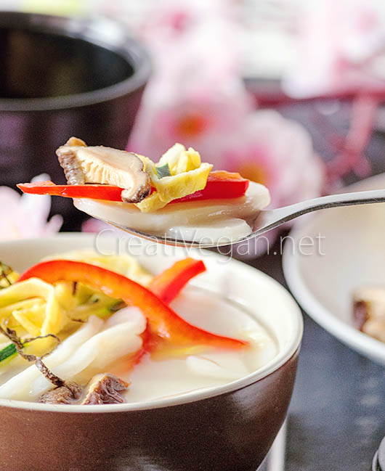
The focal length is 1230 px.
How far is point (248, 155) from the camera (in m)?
0.57
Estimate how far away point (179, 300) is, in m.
0.44
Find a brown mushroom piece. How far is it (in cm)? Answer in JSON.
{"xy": [104, 168], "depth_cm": 38.1}
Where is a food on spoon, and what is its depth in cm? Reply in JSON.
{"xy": [157, 191], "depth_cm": 37.9}
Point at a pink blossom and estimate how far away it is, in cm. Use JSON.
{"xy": [274, 165], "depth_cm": 56.8}
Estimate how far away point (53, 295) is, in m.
0.40
